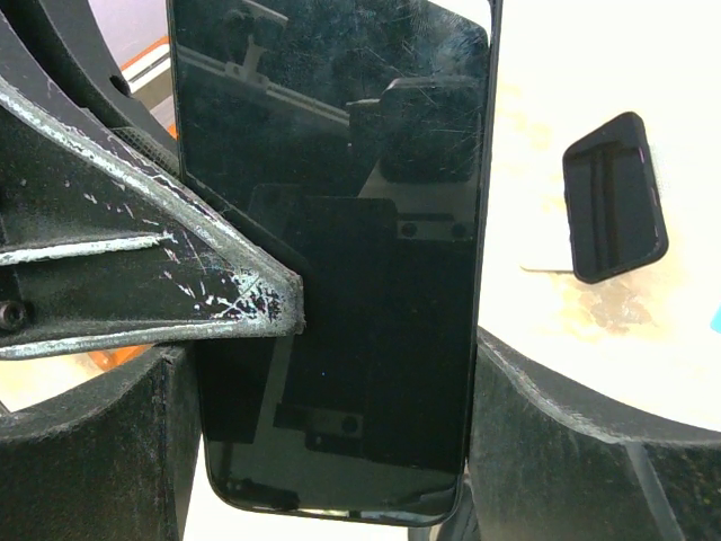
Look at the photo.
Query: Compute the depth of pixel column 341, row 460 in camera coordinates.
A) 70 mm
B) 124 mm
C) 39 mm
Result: B) 124 mm
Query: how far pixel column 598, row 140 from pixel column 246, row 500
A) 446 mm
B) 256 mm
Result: A) 446 mm
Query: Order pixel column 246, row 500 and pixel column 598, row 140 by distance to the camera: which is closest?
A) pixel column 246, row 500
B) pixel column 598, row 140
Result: A) pixel column 246, row 500
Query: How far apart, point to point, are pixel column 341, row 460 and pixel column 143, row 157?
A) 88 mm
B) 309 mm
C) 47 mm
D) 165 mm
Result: A) 88 mm
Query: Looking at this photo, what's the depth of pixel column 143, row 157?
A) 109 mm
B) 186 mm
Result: A) 109 mm
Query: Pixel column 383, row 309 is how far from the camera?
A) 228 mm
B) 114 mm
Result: B) 114 mm
